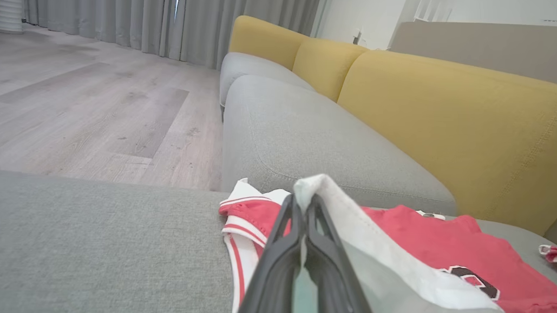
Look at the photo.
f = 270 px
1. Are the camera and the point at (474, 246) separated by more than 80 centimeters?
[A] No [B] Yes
A
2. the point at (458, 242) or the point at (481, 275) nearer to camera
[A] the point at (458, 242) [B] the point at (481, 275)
B
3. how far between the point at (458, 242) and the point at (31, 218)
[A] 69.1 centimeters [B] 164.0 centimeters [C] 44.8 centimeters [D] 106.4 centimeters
C
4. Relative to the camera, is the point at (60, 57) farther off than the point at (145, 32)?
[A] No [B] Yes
A
